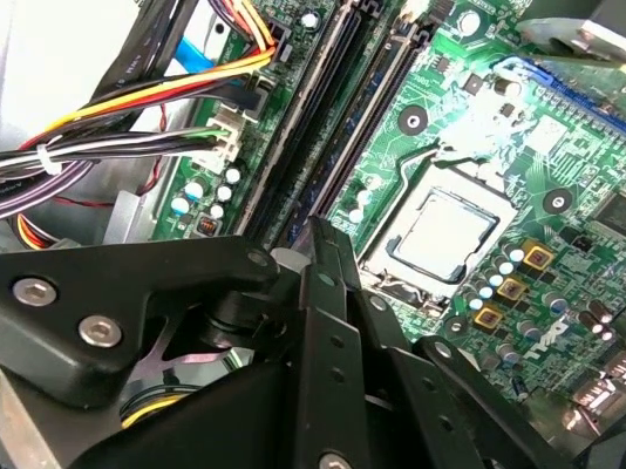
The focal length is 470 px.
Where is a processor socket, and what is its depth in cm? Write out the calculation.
Pixel: (443, 229)
Opposite edges: (392, 294), (479, 181)
Apparent size = sqrt((479 - 392)^2 + (294 - 181)^2) = 143 px
True size: about 6.5 cm
Distance = focal length * true size / apparent size = 470 * 6.5 / 143 = 21.4 cm
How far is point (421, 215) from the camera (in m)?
0.20
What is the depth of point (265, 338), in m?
0.11
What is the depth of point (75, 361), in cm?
6.8
